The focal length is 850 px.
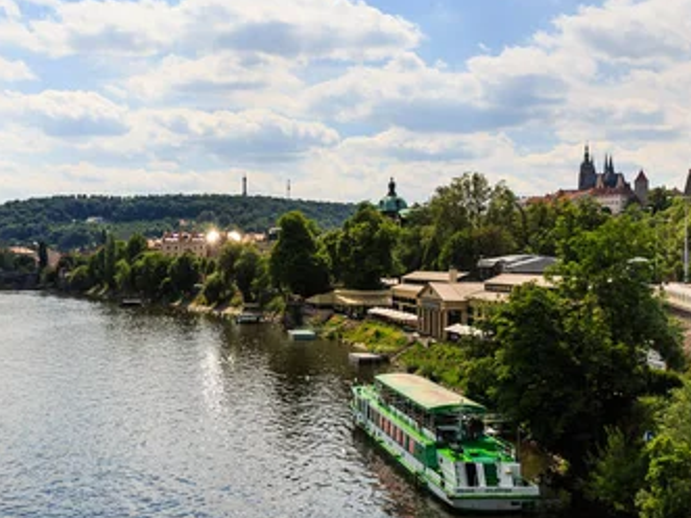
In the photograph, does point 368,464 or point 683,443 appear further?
point 368,464

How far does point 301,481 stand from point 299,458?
5012 mm

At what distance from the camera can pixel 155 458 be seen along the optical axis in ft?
177

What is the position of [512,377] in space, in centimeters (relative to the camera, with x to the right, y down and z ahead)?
(884, 638, 4703)

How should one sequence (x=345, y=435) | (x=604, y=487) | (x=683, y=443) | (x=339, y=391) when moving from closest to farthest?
1. (x=683, y=443)
2. (x=604, y=487)
3. (x=345, y=435)
4. (x=339, y=391)

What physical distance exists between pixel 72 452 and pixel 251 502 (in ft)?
53.5

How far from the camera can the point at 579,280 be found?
170 ft

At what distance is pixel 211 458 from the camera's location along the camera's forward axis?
2135 inches

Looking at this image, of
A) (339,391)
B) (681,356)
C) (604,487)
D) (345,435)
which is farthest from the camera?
(339,391)

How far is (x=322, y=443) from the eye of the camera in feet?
192

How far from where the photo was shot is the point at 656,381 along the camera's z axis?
48241mm

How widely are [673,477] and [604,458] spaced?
403 inches

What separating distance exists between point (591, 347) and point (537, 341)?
2878 millimetres

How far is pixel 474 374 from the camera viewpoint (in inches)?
2046

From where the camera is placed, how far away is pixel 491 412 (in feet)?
163

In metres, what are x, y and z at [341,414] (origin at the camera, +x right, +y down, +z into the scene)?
(-0.43, 12.51, 68.29)

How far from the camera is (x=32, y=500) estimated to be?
4476 cm

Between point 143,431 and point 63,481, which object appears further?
point 143,431

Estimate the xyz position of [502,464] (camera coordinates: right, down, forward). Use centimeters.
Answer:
(791, 1059, 4475)

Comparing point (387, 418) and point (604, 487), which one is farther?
point (387, 418)

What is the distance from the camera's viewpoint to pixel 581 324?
48.0m

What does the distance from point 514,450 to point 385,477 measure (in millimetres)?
7809

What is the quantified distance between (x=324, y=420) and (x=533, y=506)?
24.4 m
